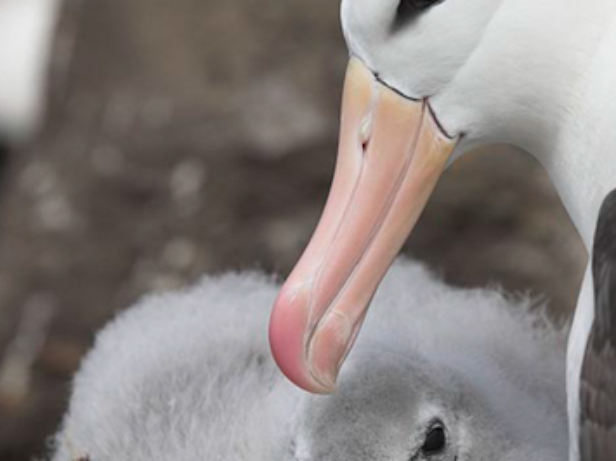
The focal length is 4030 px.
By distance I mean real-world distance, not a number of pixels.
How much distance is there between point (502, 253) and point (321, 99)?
0.62 m

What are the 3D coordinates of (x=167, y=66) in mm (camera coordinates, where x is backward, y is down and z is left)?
(-10476, -426, 365)

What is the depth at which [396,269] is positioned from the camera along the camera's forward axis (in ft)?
23.5

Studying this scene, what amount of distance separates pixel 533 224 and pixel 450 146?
3646 mm

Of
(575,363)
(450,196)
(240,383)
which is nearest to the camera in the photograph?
(575,363)

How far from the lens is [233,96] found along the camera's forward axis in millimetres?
10174

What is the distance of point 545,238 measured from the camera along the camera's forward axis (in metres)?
9.77

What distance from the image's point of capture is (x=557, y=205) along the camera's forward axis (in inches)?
386

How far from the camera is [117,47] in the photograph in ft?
35.1

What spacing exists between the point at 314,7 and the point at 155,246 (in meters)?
0.76

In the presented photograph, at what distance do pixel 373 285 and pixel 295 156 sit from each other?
3.94 metres

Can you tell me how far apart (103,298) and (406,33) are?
13.5 feet

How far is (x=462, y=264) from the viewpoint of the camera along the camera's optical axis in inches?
385

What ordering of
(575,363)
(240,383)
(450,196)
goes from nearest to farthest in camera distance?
(575,363) < (240,383) < (450,196)

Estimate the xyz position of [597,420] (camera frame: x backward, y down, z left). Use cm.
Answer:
(-499, 24, -36)

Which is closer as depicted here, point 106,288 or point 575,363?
point 575,363

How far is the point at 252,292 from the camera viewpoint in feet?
23.2

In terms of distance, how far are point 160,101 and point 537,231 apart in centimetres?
115

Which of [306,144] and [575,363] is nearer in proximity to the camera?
[575,363]

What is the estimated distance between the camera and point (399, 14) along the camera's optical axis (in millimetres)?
5943

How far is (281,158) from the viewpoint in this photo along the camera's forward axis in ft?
32.6

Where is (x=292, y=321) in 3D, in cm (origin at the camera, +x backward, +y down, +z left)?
(-578, 13, 2)

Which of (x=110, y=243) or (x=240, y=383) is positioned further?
(x=110, y=243)
